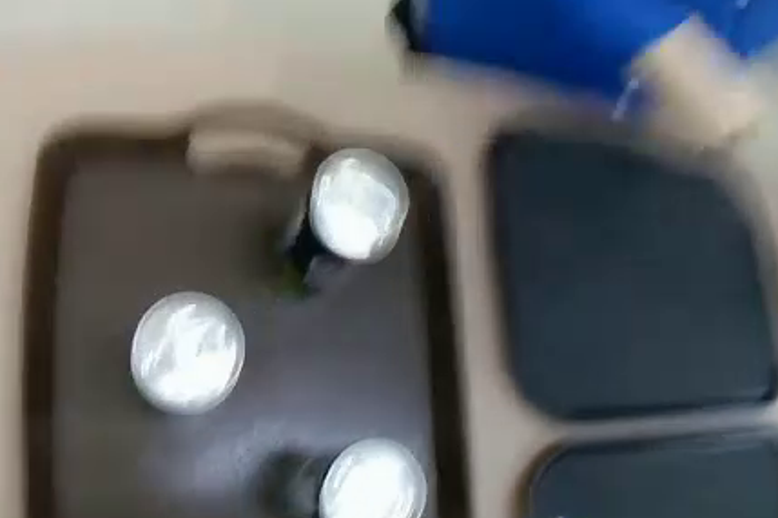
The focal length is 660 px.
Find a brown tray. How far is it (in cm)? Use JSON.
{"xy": [145, 216], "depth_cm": 42.2}
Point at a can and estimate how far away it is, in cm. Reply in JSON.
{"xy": [189, 337], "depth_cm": 30.2}
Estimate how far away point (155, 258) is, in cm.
42.0
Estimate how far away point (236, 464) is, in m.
0.413
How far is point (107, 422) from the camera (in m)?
0.396
